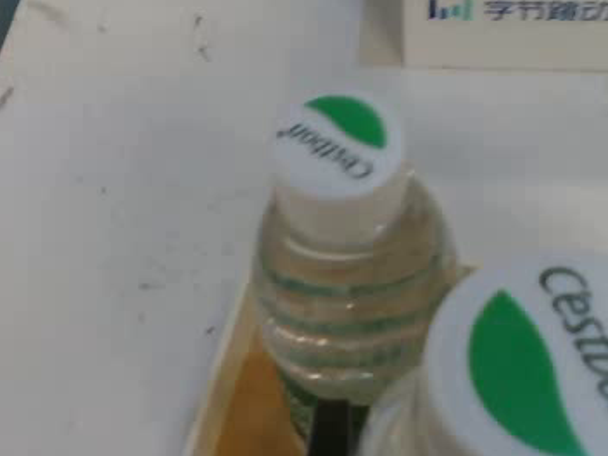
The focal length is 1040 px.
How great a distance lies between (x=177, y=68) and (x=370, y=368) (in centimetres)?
25.8

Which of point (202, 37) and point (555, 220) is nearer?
point (555, 220)

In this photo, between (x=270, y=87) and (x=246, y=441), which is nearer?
(x=246, y=441)

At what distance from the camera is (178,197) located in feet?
1.510

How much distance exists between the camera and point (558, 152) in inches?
17.70

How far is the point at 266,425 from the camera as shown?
0.405 meters

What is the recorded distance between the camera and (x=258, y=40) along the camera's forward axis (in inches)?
19.48

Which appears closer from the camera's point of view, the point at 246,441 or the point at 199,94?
the point at 246,441

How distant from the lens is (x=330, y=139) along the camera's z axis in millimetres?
233

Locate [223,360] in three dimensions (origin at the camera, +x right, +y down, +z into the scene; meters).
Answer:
(-0.032, 0.053, 0.412)

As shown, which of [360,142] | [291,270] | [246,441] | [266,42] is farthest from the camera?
[266,42]

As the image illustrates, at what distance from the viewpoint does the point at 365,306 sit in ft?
0.851

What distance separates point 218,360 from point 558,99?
0.616 feet

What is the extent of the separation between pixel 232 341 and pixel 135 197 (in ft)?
0.290

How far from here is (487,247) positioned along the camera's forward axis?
17.02 inches

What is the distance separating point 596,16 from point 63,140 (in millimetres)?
239

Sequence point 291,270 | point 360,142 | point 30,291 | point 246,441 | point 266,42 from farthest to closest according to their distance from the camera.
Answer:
point 266,42
point 30,291
point 246,441
point 291,270
point 360,142

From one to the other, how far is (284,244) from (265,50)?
0.822 ft

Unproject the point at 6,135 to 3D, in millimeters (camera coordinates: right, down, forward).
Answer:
(-138, -43, 487)

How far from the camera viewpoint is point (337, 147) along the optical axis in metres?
0.232

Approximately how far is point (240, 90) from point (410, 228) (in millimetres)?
243

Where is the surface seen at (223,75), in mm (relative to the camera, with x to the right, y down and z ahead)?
(-37, -71, 488)

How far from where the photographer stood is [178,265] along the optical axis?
44.5 centimetres
